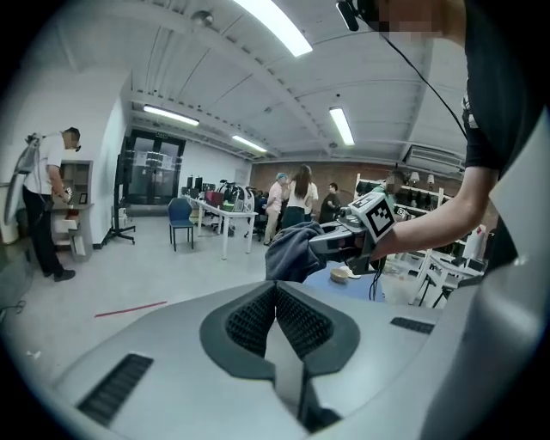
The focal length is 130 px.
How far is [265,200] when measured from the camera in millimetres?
3359

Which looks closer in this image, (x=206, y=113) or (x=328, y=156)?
(x=206, y=113)

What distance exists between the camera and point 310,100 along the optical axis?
6.380 feet

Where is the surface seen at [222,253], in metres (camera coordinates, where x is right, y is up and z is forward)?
(-0.926, -0.673, 2.162)

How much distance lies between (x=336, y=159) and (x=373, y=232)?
14.610ft

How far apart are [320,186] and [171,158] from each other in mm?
5429

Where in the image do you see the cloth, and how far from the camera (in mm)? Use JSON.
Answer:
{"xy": [292, 252], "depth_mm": 216}

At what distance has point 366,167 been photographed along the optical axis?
3.34 meters

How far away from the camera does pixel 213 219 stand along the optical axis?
4405 millimetres

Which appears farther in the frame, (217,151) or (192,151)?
(217,151)

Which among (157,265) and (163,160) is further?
(163,160)

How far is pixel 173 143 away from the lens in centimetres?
365.6

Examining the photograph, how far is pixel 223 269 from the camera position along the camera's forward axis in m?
1.73

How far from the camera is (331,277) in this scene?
73.4 centimetres

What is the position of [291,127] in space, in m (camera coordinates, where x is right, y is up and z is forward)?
(0.470, 2.403, 3.110)

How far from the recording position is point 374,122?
77.85 inches

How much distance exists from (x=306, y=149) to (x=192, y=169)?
4.37 m

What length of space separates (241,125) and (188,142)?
7.947ft
